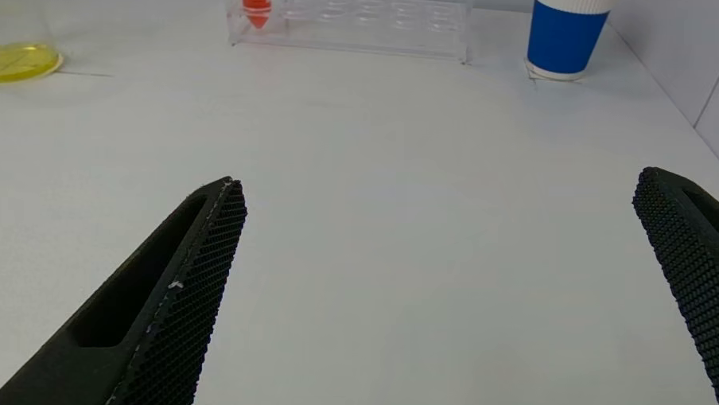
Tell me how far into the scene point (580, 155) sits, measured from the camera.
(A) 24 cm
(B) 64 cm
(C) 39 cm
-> C
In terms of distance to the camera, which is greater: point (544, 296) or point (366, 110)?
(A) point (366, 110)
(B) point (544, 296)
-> A
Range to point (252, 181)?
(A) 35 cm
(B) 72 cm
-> A
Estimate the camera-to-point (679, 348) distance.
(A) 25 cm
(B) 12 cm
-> A
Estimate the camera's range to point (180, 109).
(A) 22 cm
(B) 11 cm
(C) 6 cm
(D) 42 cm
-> D
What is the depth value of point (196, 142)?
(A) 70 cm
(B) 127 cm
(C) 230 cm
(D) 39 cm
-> D
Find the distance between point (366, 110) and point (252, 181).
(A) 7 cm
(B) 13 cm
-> B
